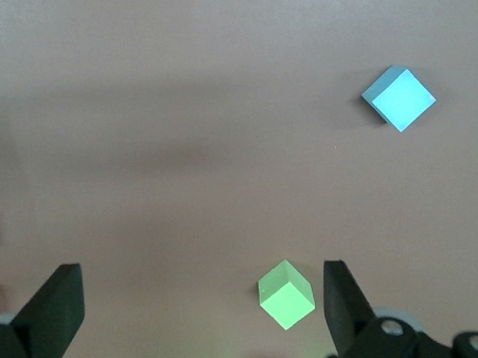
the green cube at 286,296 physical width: 0.082 meters
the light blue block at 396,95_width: 0.072 meters
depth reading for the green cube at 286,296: 0.601 meters
